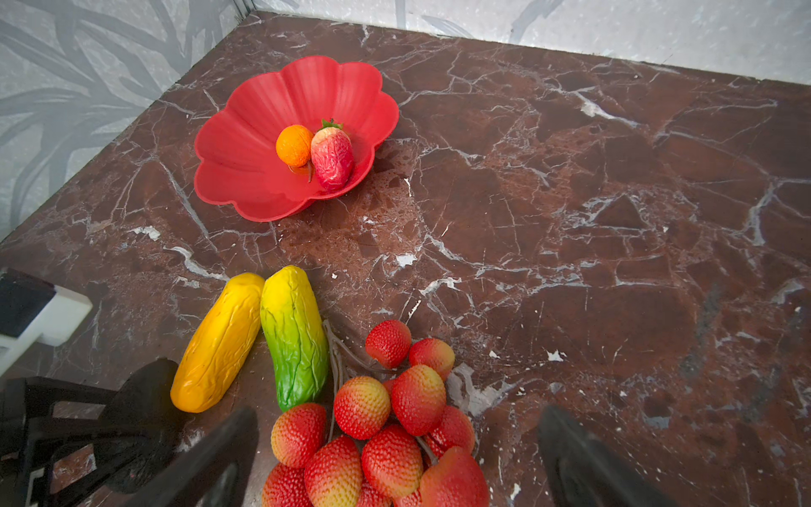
### which way to nudge the arm for the little orange, left or right
left

### How far in front of the end effector tip, along its axis, is the little orange in millimeters? No need to be exact. Digits only.
305

### The little orange - up or down from the gripper axis in the wrist image?
up

